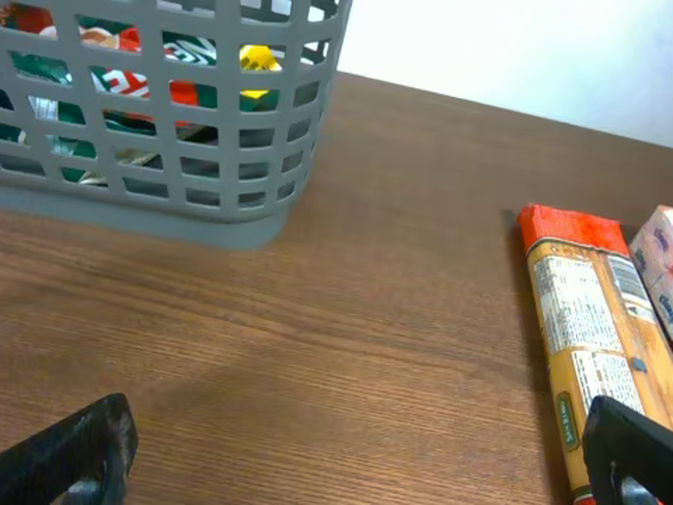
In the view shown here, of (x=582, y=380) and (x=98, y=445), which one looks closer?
(x=98, y=445)

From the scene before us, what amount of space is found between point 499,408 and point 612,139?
46.4cm

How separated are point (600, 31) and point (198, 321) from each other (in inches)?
21.13

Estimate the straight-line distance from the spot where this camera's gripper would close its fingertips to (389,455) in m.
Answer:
0.16

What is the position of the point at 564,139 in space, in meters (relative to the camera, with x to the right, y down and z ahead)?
(0.281, -0.139, 0.542)

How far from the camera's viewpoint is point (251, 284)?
1.003 feet

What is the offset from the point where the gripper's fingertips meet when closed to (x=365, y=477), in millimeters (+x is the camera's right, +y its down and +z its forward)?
(10, 78, 131)

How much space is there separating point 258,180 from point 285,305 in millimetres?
82

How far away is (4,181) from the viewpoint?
0.29 metres

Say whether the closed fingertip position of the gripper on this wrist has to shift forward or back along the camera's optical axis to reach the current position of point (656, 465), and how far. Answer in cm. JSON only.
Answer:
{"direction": "back", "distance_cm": 2.5}

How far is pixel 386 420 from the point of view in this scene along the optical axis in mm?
249

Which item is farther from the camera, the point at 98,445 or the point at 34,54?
the point at 34,54

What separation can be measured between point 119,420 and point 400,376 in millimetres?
200

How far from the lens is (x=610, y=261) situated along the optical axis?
0.33m

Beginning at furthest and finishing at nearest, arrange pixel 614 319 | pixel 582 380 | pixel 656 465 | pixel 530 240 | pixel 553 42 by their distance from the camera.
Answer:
1. pixel 553 42
2. pixel 530 240
3. pixel 614 319
4. pixel 582 380
5. pixel 656 465

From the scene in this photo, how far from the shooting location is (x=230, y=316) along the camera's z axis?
28.5 centimetres

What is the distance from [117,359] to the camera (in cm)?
25.3

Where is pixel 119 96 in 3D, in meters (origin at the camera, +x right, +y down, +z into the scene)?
(-0.104, -0.075, 0.222)

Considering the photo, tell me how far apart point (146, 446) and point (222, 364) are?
0.06 meters

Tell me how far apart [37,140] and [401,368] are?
0.24 meters

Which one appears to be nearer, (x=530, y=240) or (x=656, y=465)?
(x=656, y=465)

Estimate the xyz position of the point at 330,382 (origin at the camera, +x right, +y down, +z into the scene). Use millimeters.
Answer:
(-3, 74, 262)

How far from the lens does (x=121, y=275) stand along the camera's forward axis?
29.5 centimetres

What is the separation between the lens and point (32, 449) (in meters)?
0.07

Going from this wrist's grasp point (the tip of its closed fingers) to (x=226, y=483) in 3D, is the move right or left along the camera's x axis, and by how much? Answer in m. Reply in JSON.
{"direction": "left", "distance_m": 0.056}

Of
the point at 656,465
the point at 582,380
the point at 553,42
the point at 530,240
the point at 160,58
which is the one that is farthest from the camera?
the point at 553,42

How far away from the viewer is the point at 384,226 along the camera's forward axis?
0.37m
